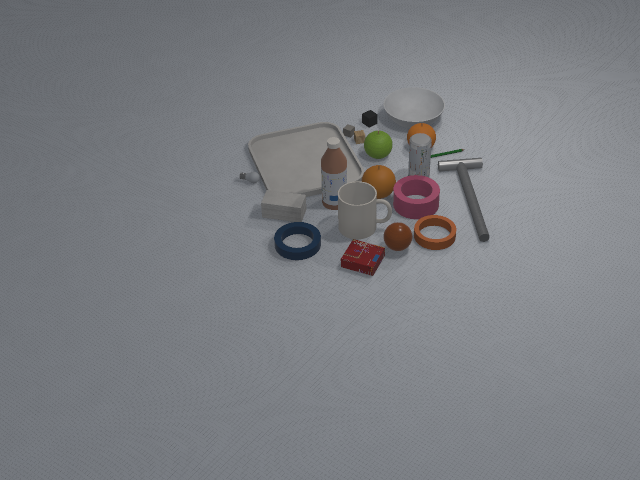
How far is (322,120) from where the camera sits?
9.159 ft

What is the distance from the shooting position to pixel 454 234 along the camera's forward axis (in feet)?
7.833

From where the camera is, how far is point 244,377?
2.107 m

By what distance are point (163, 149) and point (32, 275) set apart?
0.538 m

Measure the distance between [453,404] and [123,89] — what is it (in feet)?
4.701

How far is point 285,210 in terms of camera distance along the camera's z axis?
2.456 metres

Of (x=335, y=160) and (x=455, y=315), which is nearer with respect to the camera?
(x=455, y=315)

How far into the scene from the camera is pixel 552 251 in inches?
93.32

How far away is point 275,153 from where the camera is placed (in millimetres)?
2679

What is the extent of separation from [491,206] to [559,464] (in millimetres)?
763

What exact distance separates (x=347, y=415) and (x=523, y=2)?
174.9 centimetres

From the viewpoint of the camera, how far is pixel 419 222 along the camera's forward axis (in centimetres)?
242.3

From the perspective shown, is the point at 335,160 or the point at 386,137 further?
the point at 386,137

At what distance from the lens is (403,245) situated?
7.706ft

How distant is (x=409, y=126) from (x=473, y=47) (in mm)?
492

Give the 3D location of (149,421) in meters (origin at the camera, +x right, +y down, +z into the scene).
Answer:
(-0.336, 0.358, 2.027)

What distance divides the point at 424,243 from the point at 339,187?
9.82 inches

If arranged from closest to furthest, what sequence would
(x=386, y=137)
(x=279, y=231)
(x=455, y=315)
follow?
(x=455, y=315)
(x=279, y=231)
(x=386, y=137)

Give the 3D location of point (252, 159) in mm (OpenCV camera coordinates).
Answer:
(-175, -209, 2666)

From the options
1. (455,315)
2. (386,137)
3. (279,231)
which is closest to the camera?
(455,315)

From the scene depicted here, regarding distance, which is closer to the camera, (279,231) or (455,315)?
(455,315)

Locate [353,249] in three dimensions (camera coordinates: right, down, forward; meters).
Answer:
(0.077, 0.022, 2.352)

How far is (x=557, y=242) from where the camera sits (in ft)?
7.852
